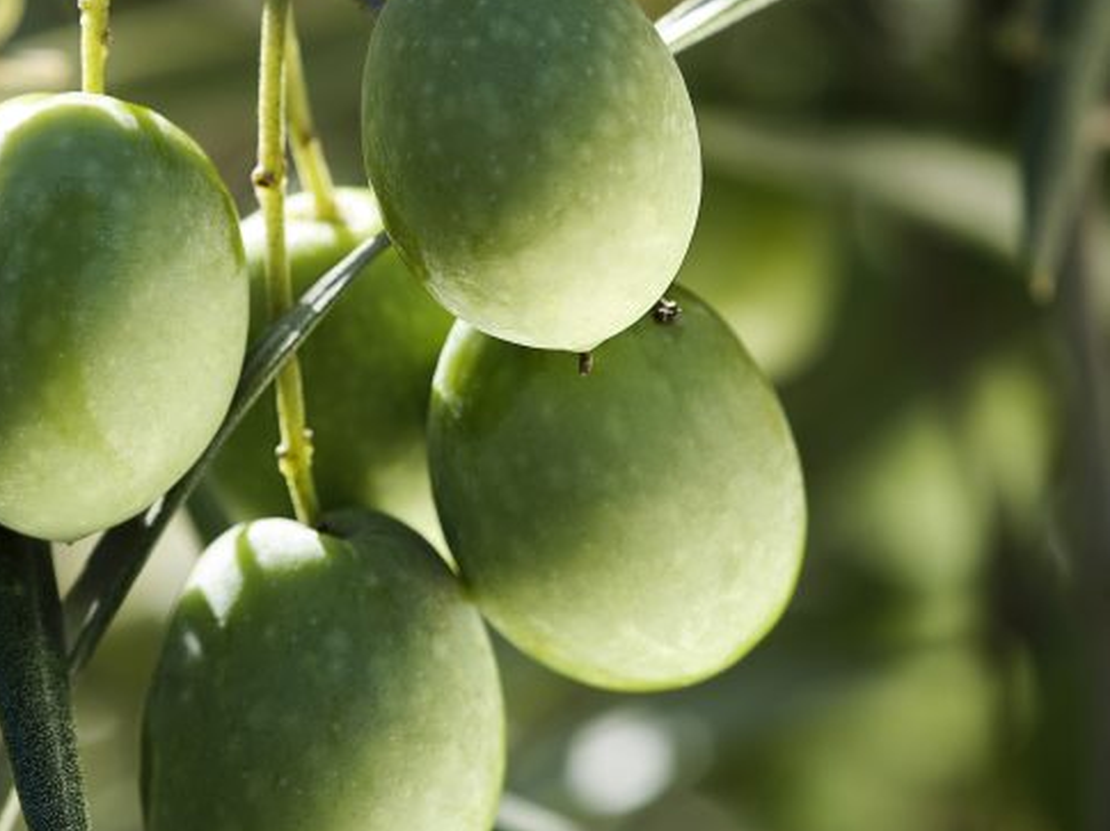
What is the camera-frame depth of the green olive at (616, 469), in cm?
40.2
